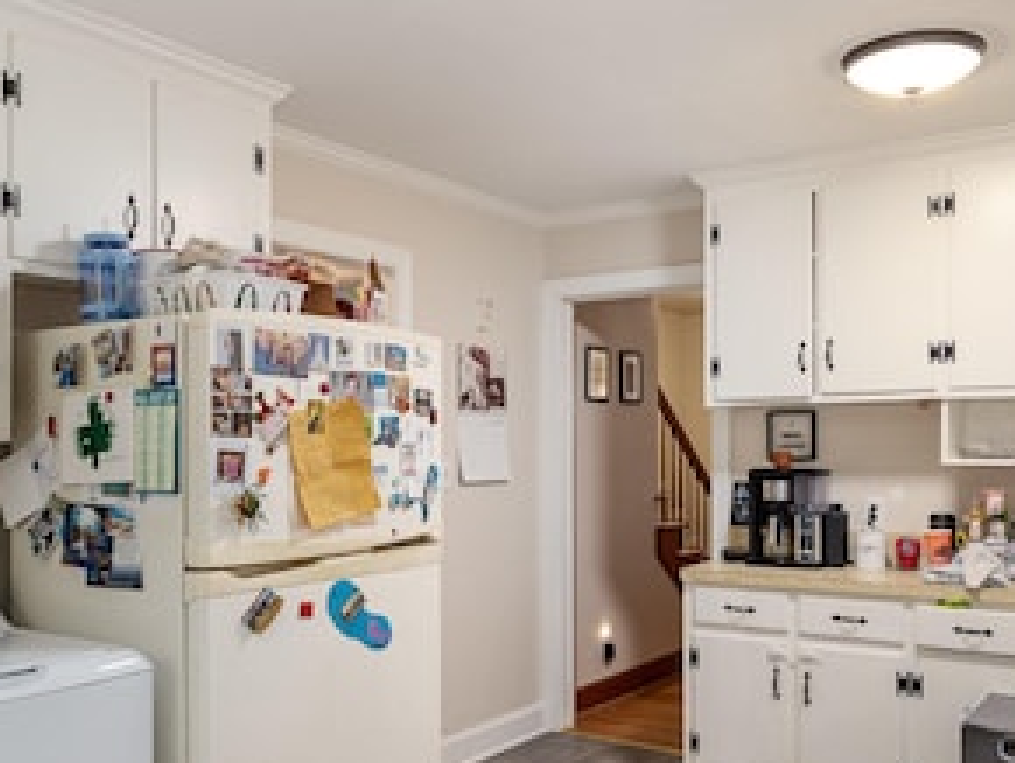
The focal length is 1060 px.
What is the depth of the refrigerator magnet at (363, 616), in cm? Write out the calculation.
Endpoints: (329, 586), (386, 649)
Physical span ≈ 20.9 cm
Span in the image = √((386 - 329)² + (649 - 586)²) = 85 px
Distance = focal length · physical span / span in the image = 1060 · 20.9 / 85 = 260.6 cm
